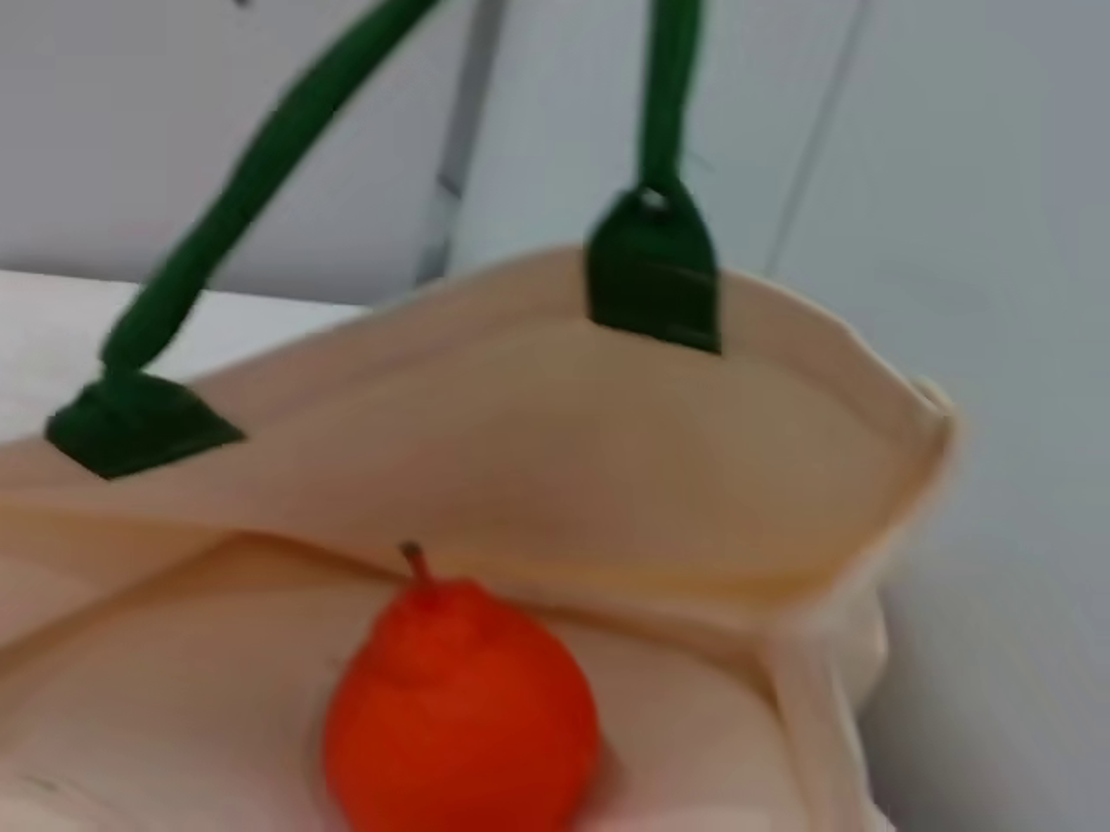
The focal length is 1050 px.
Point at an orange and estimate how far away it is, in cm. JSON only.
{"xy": [460, 728], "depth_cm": 30.5}
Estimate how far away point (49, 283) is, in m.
0.665
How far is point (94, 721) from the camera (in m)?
0.337
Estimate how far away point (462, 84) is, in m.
0.799
